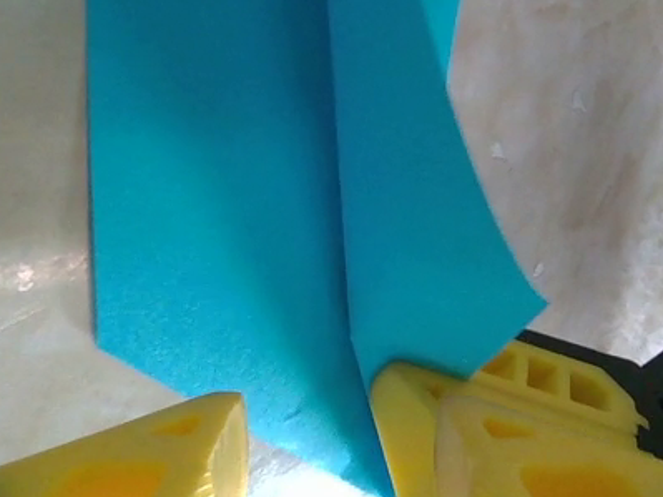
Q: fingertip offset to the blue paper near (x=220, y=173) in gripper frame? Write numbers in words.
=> one inch to the left, one inch up, two inches forward
